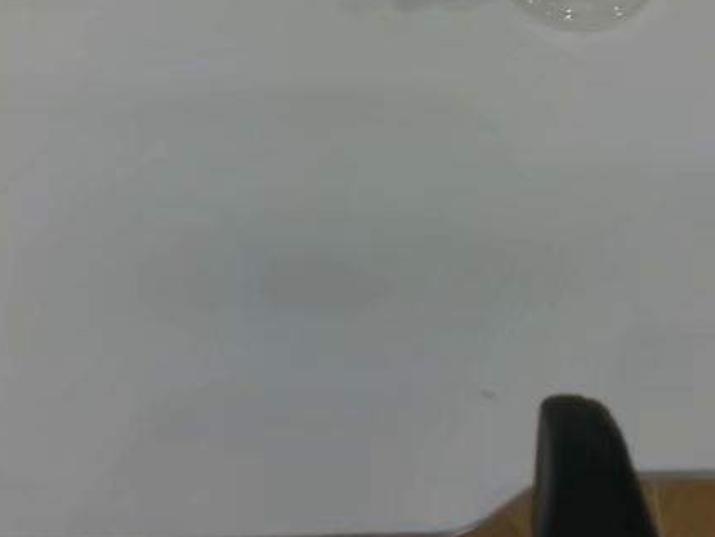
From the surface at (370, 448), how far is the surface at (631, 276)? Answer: approx. 156mm
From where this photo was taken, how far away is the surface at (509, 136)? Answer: approx. 533mm
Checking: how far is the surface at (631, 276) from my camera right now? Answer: approx. 505mm
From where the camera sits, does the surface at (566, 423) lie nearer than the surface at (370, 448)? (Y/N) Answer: Y
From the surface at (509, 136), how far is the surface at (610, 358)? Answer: approx. 127mm
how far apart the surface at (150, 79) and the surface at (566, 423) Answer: approx. 456mm
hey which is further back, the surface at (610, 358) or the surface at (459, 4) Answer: the surface at (459, 4)
